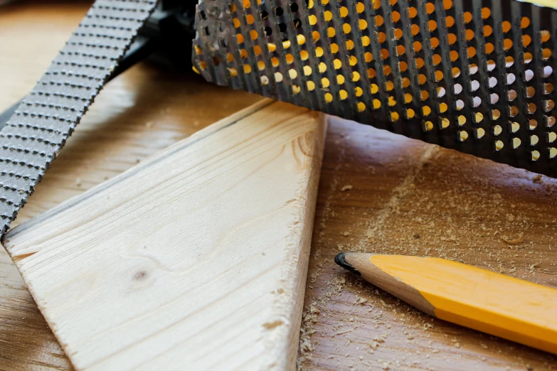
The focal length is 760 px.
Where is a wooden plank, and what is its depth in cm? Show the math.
Location: (184, 251)
Edge pixels: (53, 328), (318, 174)
Span in pixels = √((318 − 53)² + (328 − 174)²) = 306 px
Physical span ≈ 6.8 cm
Distance = focal length × physical span ÷ span in pixels = 760 × 6.8 ÷ 306 = 16.9 cm
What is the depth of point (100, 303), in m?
0.162
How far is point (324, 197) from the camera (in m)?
0.197
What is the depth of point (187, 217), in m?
0.176
